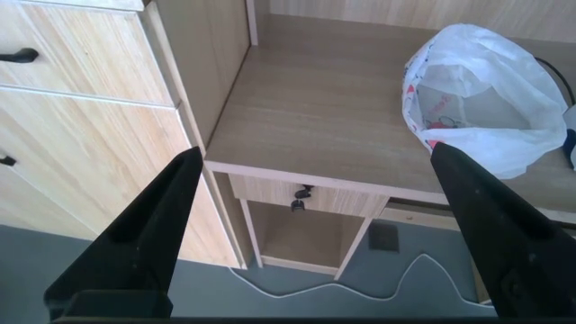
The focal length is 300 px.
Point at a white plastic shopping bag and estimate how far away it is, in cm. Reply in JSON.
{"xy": [484, 106], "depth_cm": 57.8}
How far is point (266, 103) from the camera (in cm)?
56.7
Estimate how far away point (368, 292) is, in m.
1.058
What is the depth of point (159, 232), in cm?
9.2
